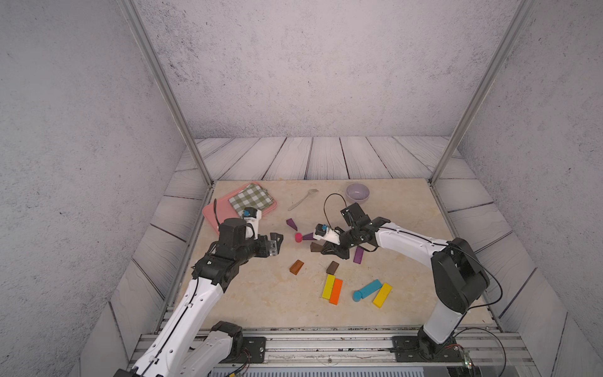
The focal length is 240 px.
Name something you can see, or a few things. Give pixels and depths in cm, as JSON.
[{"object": "purple block", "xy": [358, 257], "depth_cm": 94.9}, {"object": "orange brown block", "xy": [295, 269], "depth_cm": 91.1}, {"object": "orange long block", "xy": [335, 295], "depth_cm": 85.6}, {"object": "teal cylinder block", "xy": [376, 284], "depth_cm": 88.6}, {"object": "yellow long block", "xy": [382, 295], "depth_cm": 85.0}, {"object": "dark brown block", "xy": [333, 266], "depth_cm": 92.9}]
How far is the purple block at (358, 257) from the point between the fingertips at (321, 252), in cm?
18.0
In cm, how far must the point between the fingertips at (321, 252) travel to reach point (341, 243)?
11.0
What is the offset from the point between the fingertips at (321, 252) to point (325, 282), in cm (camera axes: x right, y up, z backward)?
1.6, -11.8, -1.9
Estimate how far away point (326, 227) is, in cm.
76.7
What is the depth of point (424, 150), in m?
1.138
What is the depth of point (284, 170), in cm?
121.7
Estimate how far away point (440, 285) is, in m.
0.490
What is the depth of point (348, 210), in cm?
74.3
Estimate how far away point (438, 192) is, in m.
1.244
